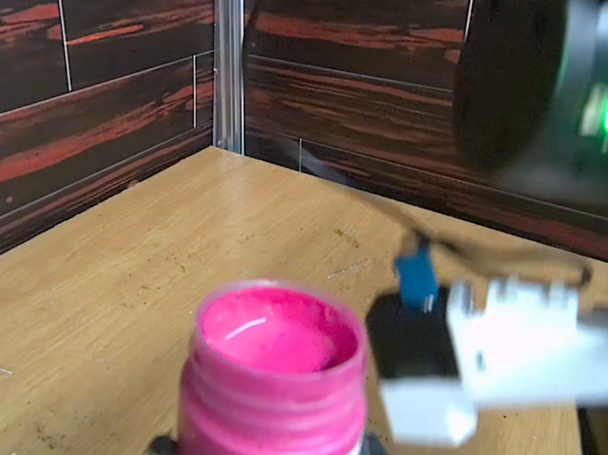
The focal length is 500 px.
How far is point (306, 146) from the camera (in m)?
0.782
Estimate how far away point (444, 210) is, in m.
0.687
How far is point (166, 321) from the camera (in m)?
0.471
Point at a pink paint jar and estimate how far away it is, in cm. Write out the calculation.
Position in the image: (264, 410)
Endpoints: (180, 408), (360, 442)
Size in the image = √((360 - 180)² + (442 - 408)²) = 183 px
Actual size ≈ 2.8 cm
Depth = focal length · actual size / size in the image = 500 · 2.8 / 183 = 7.7 cm
